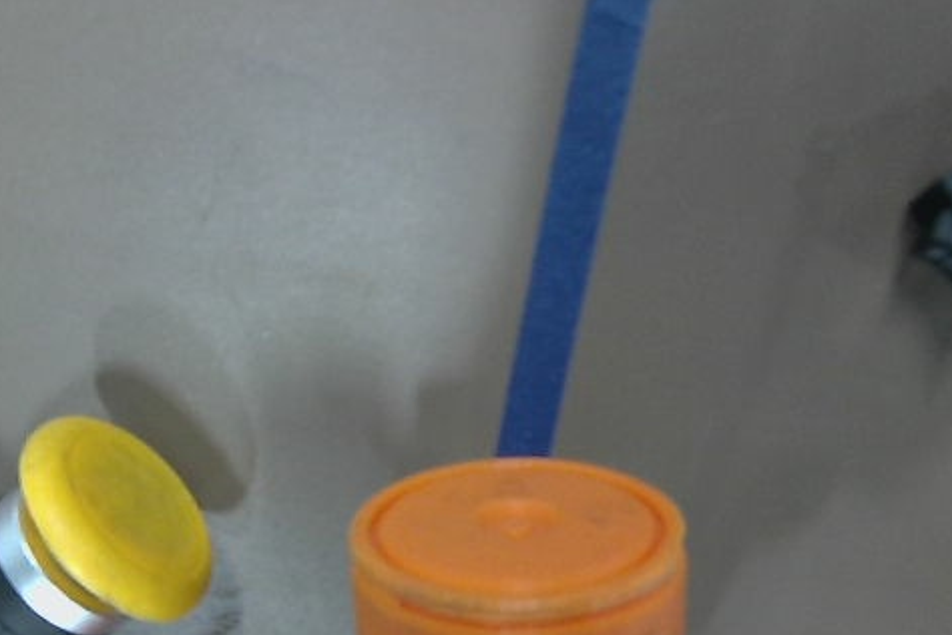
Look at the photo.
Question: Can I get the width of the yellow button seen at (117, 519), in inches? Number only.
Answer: 1.4

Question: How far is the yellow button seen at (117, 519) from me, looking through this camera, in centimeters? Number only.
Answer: 14.4

